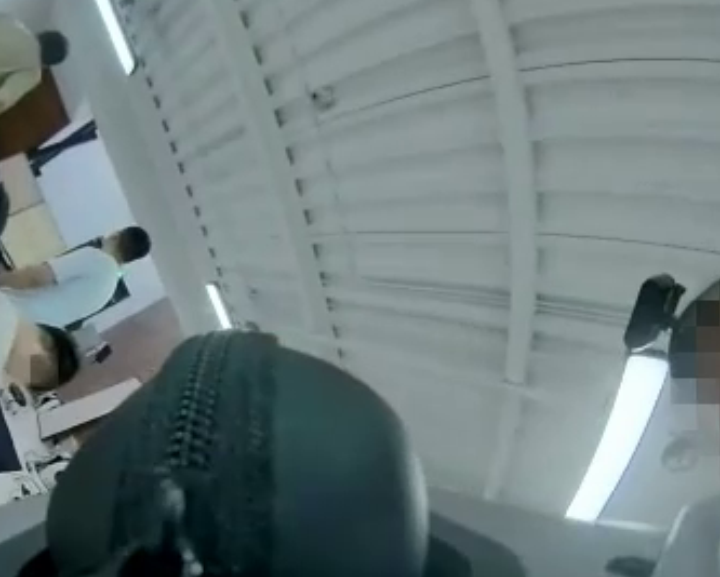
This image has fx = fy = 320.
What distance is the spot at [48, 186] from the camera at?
435 centimeters
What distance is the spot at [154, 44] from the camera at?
240 centimeters
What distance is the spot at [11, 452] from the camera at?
63 centimeters
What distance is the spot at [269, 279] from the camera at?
314 centimeters
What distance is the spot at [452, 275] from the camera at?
213 centimeters
